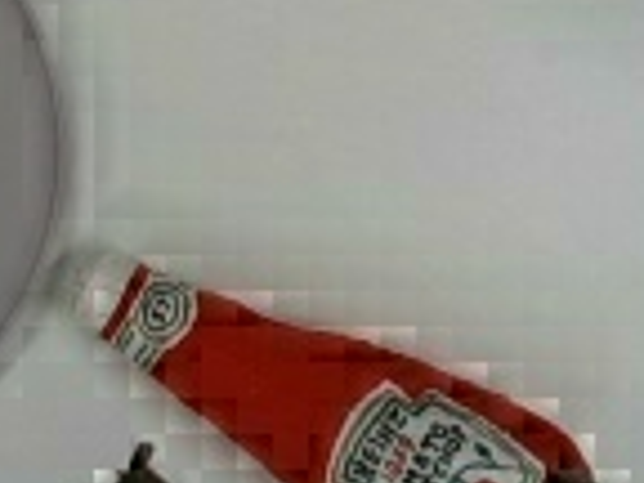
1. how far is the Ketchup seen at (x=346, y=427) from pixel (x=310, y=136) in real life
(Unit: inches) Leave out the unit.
4.8
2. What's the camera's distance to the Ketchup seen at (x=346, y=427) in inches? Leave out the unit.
21.2
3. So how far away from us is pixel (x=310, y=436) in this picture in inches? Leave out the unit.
21.2
